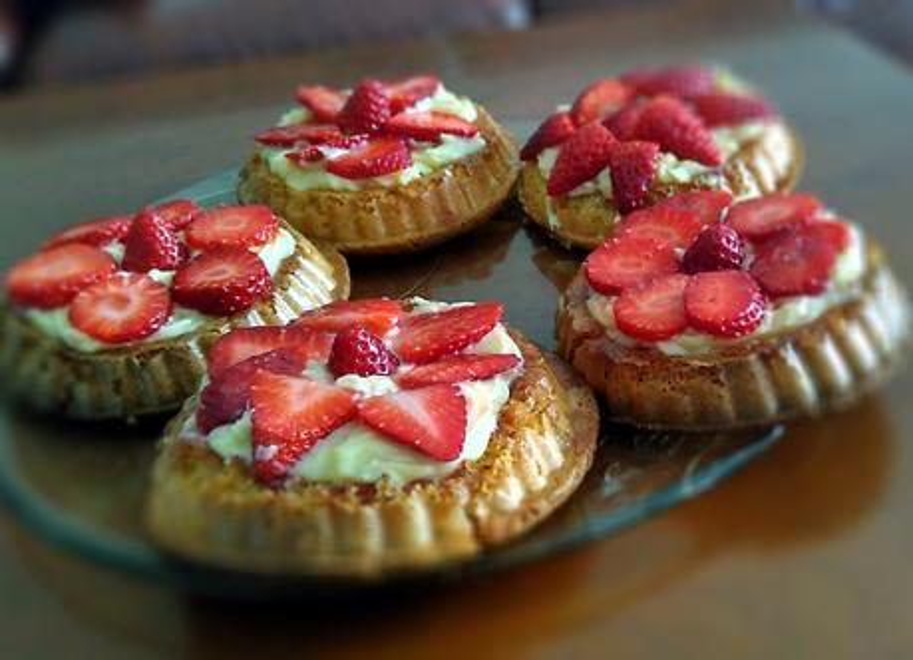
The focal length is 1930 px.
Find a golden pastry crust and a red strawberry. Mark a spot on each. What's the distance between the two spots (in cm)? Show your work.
Golden pastry crust: at (382, 509), depth ≈ 43.5 cm
Red strawberry: at (458, 370), depth ≈ 46.0 cm
Difference across the image ≈ 3.5 cm
Depth difference = 46.0 - 43.5 = 2.5 cm
Straight-line distance = √(difference across the image² + depth difference²) = √(3.5² + 2.5²) = 4.3 cm
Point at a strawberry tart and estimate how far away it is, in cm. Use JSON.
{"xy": [370, 442], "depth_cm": 44.2}
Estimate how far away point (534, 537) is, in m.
0.435
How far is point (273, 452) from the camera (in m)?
0.440
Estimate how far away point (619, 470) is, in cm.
46.0
